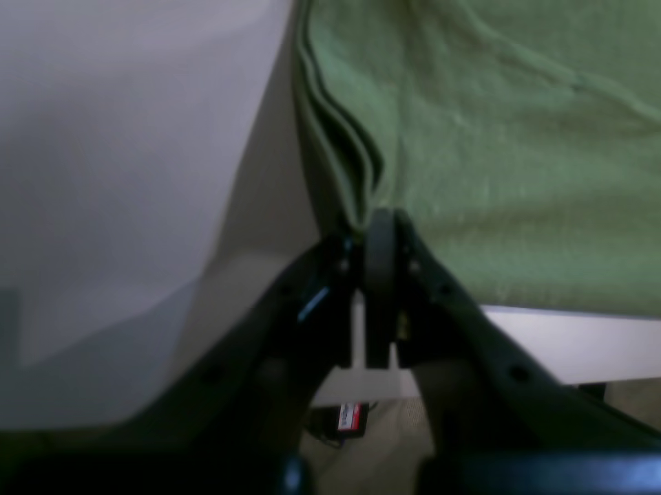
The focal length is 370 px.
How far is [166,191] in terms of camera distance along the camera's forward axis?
0.387 feet

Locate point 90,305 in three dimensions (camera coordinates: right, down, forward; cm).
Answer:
(-7.0, 1.7, 11.8)

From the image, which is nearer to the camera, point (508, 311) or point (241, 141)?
point (241, 141)

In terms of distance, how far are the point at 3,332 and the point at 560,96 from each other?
0.22 m

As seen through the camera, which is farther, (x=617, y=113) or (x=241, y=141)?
(x=617, y=113)

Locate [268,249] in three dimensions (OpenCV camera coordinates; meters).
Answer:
(-0.020, 0.001, 0.128)

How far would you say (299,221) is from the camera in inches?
5.05

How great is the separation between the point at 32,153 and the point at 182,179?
0.122 feet

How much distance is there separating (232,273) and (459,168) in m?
0.10

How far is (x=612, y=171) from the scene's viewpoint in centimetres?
16.9

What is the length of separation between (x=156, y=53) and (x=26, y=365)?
9.8 cm

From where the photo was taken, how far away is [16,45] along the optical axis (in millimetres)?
106

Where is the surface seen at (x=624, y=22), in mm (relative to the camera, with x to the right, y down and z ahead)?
(142, -110, 166)

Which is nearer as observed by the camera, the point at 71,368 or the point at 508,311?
the point at 71,368

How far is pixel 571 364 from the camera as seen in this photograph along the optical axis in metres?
0.18

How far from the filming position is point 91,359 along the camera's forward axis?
0.12 metres

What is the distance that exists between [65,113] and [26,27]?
22 mm

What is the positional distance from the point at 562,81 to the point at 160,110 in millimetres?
158

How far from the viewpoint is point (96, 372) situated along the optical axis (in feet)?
0.40

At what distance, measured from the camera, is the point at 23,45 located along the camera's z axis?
0.11m

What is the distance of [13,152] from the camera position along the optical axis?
109 millimetres
